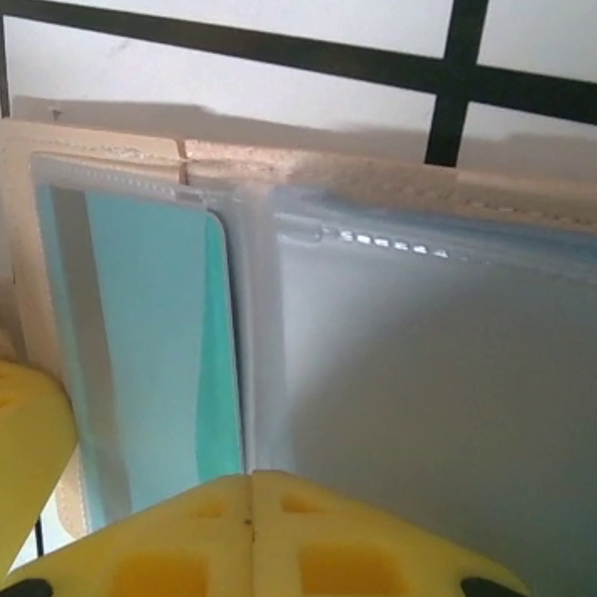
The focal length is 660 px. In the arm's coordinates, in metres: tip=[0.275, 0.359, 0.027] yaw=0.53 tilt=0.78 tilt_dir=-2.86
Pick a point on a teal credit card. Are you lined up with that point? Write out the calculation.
Teal credit card: at (136, 266)
Where the gripper would land, going straight down: (299, 476)
Gap right in the image ≈ -0.034 m
Gap up in the image ≈ 0.027 m
Image right, in the arm's axes = (cos(yaw), sin(yaw)) = (cos(0.53), sin(0.53)) = (0.863, 0.506)
Image up, in the arm's axes = (-sin(yaw), cos(yaw)) = (-0.506, 0.863)
Move = gap right × image right + gap up × image up = -0.034 × (0.863, 0.506) + 0.027 × (-0.506, 0.863) = (-0.043, 0.006) m
Target = tip + move = (0.275, 0.359) + (-0.043, 0.006) = (0.232, 0.365) m
Length of the move = √((-0.043)² + 0.006²) = 0.043 m
Lined up (within 0.02 m)? 0.043 ≥ 0.02, so no
